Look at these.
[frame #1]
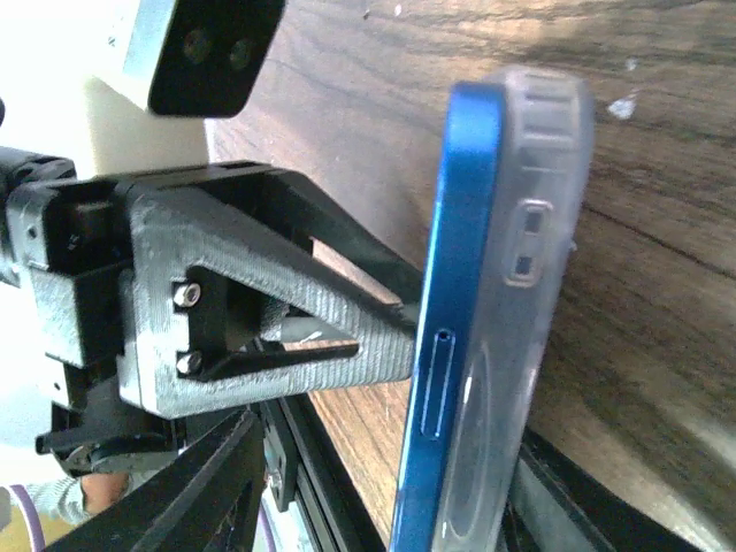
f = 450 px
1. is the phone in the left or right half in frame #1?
right
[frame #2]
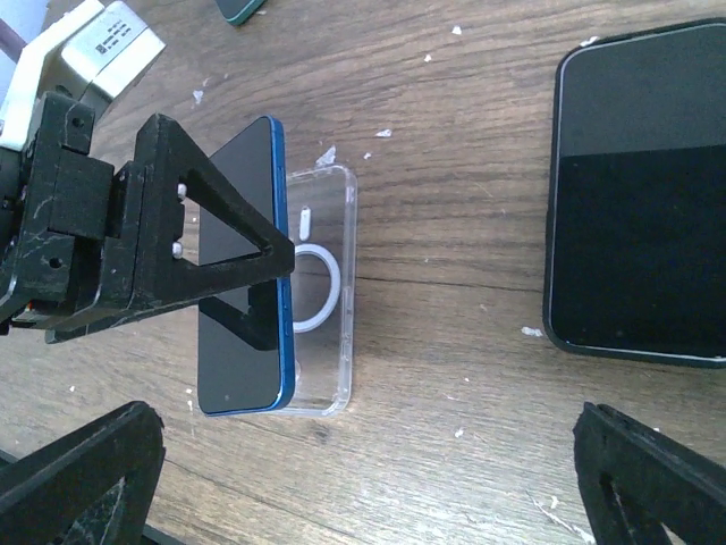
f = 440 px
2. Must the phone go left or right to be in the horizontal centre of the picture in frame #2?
left
